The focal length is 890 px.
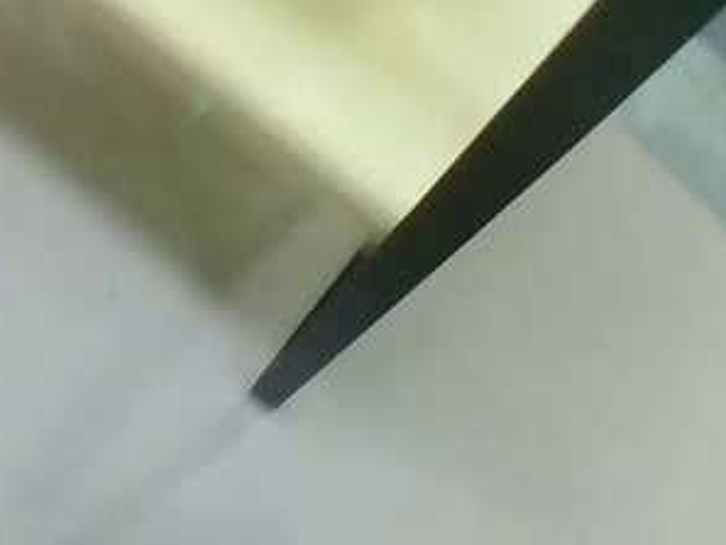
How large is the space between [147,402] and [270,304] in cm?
5.5

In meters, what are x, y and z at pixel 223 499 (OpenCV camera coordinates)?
(-0.045, 0.076, 0.289)

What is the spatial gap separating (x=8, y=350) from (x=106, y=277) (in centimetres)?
4.3

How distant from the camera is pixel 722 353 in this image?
0.333 meters

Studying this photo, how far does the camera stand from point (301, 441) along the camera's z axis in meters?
0.299

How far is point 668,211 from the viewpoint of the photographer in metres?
0.348

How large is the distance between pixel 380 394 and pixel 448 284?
4.8 centimetres

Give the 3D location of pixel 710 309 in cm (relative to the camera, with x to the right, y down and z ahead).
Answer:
(13.8, 1.2, 33.7)

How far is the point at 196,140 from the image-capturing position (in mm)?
325

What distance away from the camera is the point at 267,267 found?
1.033 ft

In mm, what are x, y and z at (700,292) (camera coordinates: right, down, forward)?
(134, 6, 339)

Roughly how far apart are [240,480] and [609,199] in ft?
0.584

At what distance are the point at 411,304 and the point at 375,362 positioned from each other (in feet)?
0.084

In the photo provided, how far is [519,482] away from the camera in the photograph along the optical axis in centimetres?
30.6

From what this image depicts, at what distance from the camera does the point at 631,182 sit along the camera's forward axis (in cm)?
34.9

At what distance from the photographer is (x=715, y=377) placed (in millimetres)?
329

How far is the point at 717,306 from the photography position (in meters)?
0.338

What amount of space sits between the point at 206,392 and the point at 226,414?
10 millimetres
